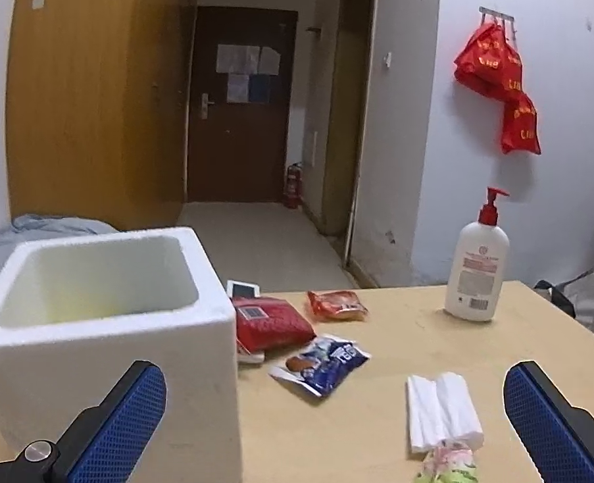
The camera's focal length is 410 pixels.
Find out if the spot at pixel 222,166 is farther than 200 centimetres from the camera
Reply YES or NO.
YES.

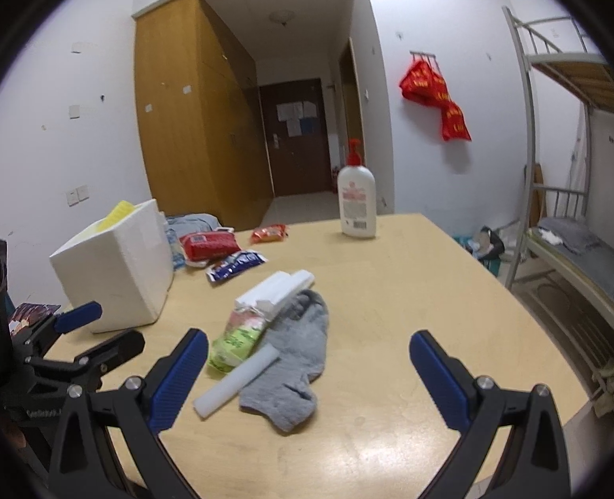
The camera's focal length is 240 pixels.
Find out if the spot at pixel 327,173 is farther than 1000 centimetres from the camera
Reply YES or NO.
NO.

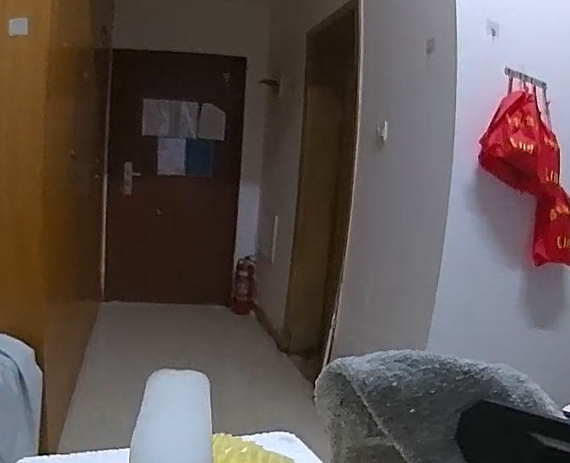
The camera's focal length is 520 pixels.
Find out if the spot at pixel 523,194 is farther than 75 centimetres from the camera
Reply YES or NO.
YES.

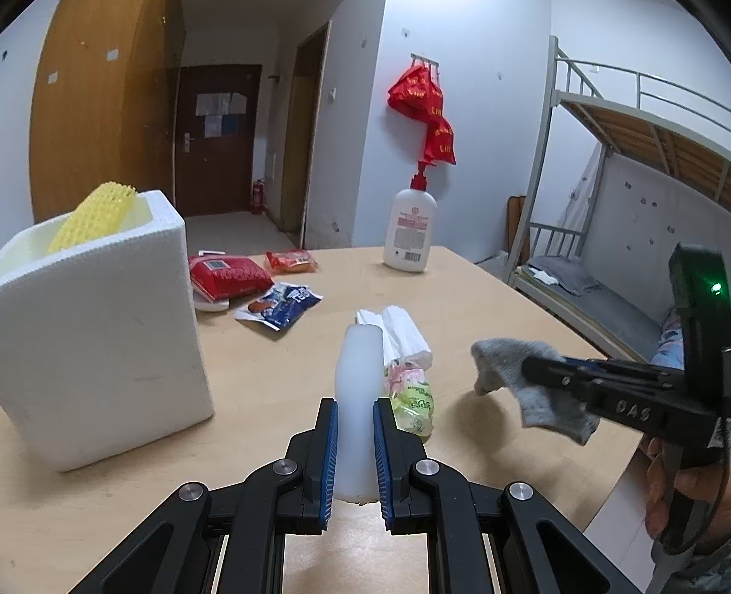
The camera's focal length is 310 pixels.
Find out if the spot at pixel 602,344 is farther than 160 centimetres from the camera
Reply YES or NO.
NO.

